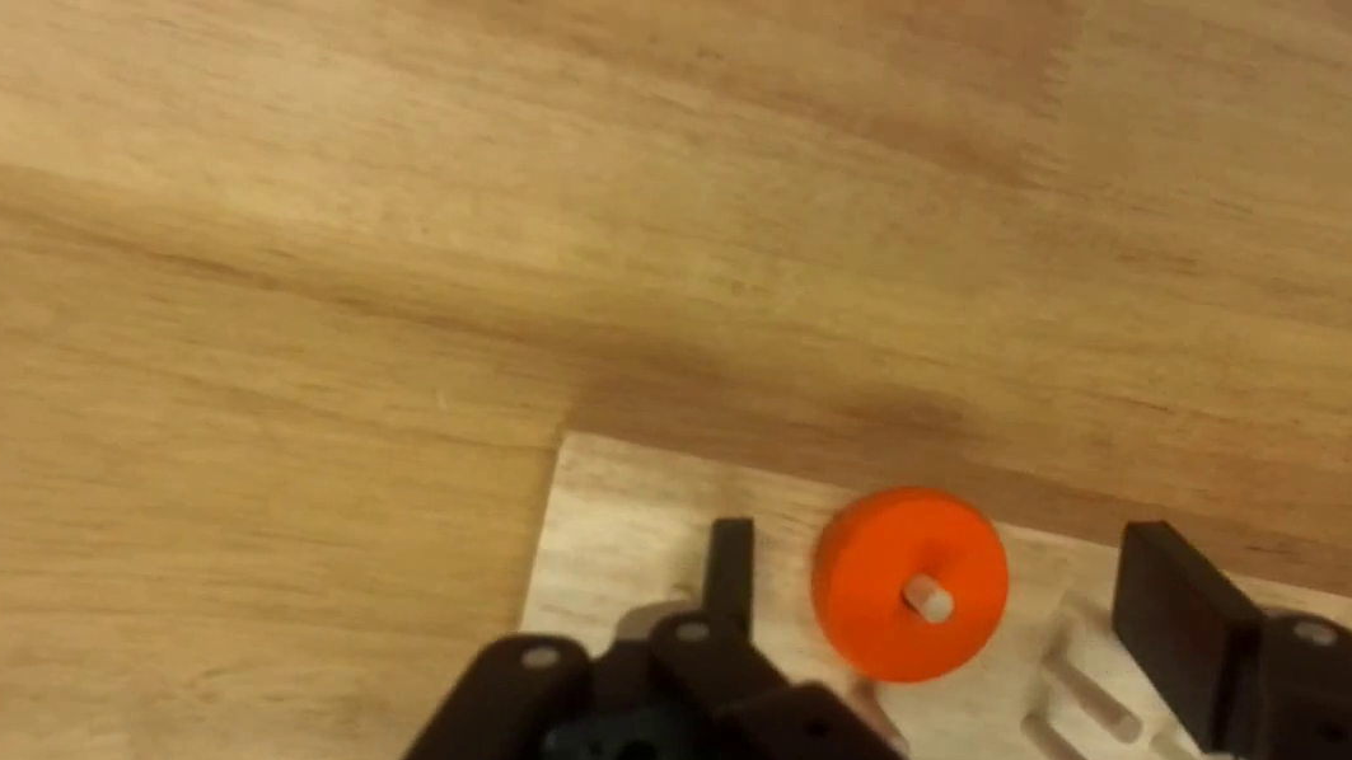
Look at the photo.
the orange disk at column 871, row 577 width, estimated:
4 cm.
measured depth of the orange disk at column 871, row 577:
16 cm.
